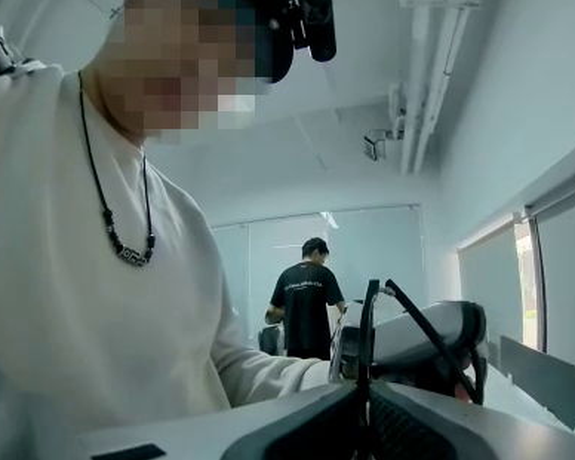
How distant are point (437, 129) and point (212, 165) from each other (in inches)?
135.14

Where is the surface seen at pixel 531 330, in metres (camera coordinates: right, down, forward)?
(1.377, 0.538, 0.695)

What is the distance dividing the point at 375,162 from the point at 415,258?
1.411 meters

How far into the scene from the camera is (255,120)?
3265 mm

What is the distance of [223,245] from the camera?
138.44 inches

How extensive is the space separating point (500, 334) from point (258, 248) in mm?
3002

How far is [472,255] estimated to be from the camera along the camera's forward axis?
1.697 metres

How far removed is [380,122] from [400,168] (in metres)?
0.780

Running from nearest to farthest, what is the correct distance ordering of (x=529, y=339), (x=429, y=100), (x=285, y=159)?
(x=529, y=339) < (x=429, y=100) < (x=285, y=159)

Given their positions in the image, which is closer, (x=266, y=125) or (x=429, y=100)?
(x=429, y=100)

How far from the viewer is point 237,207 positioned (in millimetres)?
3536

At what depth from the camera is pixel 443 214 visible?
2.316 m

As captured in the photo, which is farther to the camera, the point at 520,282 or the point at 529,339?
the point at 520,282

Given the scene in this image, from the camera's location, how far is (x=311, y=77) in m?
2.410

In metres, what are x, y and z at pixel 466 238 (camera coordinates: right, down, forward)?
(1.611, 0.013, 1.627)

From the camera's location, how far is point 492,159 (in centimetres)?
103.2

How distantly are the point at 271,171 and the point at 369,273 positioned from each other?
2.044 meters

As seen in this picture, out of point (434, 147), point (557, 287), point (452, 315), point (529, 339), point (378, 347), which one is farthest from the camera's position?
point (434, 147)

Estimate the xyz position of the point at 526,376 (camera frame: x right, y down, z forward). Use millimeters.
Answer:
(996, 612, 458)

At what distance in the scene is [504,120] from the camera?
85.0 centimetres

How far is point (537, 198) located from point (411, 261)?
1794 millimetres

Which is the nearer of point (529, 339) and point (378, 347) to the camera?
point (378, 347)

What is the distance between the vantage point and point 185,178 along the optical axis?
390.5 centimetres
